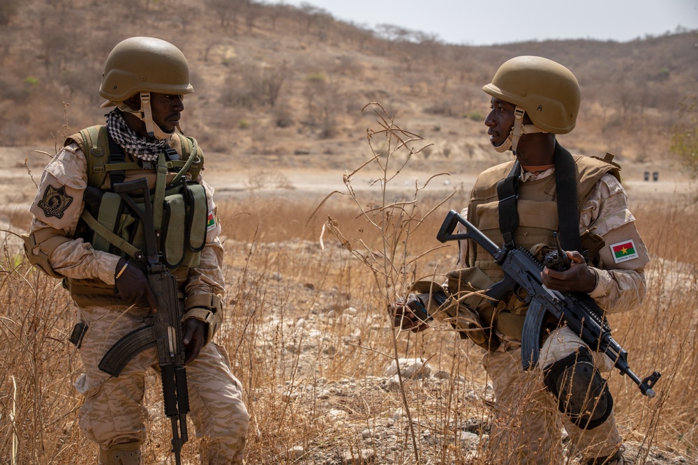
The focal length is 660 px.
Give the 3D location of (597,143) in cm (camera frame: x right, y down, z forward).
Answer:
(1215, -433, 3231)

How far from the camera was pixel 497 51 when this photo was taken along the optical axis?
6650cm

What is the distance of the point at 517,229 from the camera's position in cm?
284

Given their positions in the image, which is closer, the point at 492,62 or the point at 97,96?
the point at 97,96

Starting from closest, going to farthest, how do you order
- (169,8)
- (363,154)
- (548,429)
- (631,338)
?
(548,429), (631,338), (363,154), (169,8)

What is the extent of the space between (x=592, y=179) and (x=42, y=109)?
26.0m

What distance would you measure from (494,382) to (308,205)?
34.5 ft

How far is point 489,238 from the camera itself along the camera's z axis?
9.66 ft

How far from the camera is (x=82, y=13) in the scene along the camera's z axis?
3747 cm

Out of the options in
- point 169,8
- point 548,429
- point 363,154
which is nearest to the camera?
point 548,429

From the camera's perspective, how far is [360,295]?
6477 mm

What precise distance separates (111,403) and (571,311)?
1820 mm

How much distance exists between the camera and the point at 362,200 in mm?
15406

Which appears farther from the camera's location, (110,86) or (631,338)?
(631,338)

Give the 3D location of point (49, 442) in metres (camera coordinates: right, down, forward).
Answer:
(-1.33, 0.94, 2.95)

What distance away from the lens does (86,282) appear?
8.53 ft

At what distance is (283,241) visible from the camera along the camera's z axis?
9445 mm

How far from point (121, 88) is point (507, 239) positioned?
68.4 inches

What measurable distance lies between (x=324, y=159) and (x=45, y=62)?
15682mm

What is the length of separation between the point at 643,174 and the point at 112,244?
29008 mm

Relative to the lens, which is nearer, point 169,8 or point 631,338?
point 631,338

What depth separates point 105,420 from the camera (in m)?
2.47

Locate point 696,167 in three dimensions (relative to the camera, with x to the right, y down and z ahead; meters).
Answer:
(7.98, -1.49, 15.22)
